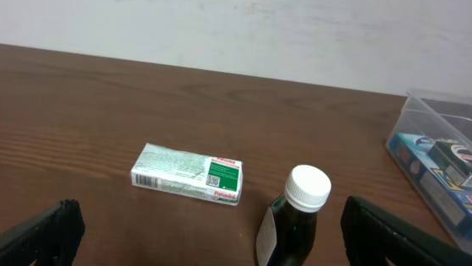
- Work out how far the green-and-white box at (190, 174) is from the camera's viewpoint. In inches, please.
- 12.0 in or so.
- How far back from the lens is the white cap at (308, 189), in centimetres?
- Roughly 19.2 cm.
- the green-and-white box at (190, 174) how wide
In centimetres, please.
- I'd put it at 4.8 cm.
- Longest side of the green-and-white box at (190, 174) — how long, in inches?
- 4.8 in, roughly.
